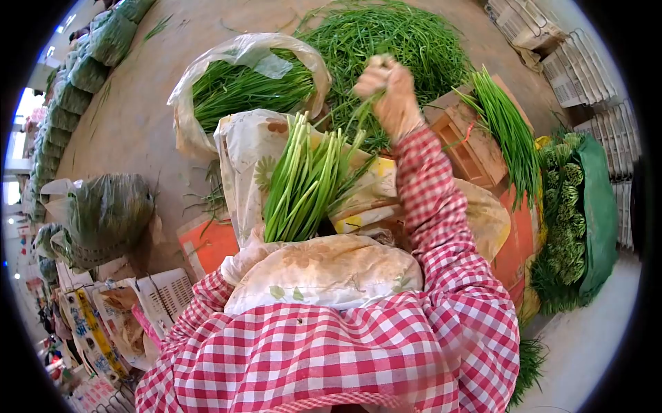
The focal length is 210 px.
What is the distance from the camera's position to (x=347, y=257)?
0.824 ft

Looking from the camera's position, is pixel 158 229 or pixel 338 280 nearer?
pixel 338 280

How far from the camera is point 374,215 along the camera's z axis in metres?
0.346

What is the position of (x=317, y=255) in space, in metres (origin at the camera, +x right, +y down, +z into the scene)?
(-0.008, 0.051, 0.228)

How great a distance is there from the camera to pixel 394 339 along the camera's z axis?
4.27 inches

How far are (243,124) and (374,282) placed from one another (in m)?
0.344

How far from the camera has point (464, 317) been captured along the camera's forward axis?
0.132 metres

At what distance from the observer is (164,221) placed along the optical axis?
843mm

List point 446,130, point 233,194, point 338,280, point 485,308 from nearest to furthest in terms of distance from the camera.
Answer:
1. point 485,308
2. point 338,280
3. point 233,194
4. point 446,130

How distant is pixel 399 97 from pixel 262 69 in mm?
557

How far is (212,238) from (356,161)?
0.675 meters

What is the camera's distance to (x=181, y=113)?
0.549 m

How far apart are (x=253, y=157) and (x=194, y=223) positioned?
2.258 ft

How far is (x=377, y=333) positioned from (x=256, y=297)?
0.132 meters

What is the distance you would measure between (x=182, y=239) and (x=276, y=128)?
0.793m

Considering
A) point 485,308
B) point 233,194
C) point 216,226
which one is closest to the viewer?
point 485,308

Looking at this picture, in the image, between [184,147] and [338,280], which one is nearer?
[338,280]

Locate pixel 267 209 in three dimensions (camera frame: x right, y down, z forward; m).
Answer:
(-0.082, 0.001, 0.295)

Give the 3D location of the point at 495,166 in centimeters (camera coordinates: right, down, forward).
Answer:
(49.8, -12.3, 46.1)

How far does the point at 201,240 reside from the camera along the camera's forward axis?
816mm

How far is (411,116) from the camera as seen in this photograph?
0.817ft

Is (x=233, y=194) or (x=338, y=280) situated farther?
(x=233, y=194)

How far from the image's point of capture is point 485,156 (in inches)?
18.10
